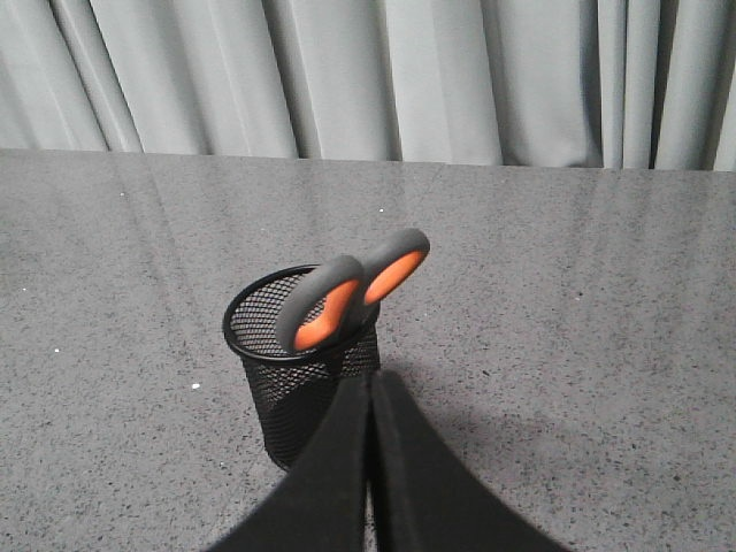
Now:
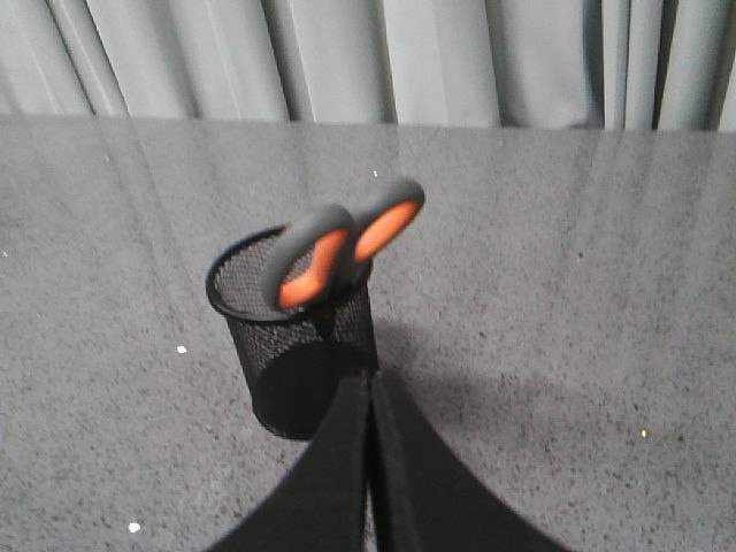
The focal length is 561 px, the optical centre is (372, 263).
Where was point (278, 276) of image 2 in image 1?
[295, 322]
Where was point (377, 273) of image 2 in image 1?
[384, 311]
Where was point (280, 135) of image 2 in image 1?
[289, 171]
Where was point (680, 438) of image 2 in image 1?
[676, 478]
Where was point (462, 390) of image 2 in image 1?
[466, 428]
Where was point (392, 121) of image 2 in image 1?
[397, 157]
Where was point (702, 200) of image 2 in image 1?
[697, 240]
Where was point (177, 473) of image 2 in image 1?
[192, 509]
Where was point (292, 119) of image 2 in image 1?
[301, 155]
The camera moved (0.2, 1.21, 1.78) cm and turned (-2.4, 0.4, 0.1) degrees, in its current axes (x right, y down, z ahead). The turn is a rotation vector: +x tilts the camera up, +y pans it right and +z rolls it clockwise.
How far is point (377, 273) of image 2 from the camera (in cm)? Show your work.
Match in image 1: (384, 311)
Lens distortion: small
With the camera's turn undone = (384, 311) rotated by (2.4, -0.4, -0.1) degrees = (380, 287)
Shift in y = 287 - 273 = 14 px
Pixels from centre = 287 - 263 = 24 px
Depth = (focal length * move down - pixels from centre * move ahead) / shift = (561 * 1.21 - 24 * 1.78) / 14 = (678.81 - 42.72) / 14 = 636.09 / 14 = 45.4 cm
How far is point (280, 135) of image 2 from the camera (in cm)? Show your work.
Match in image 1: (289, 171)
Lens distortion: small
With the camera's turn undone = (289, 171) rotated by (2.4, -0.4, -0.1) degrees = (284, 147)
Shift in y = 147 - 135 = 12 px
Pixels from centre = 147 - 263 = -116 px
Depth = (focal length * move down - pixels from centre * move ahead) / shift = (561 * 1.21 - (-116) * 1.78) / 12 = (678.81 - (-206.48)) / 12 = 885.29 / 12 = 73.8 cm
